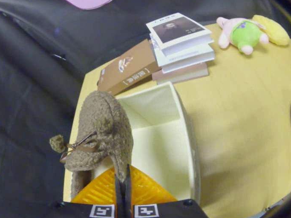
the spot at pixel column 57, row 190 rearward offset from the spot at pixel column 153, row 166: 8.1 inches
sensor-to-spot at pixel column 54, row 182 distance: 20.7 inches
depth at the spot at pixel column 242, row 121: 10.9 inches
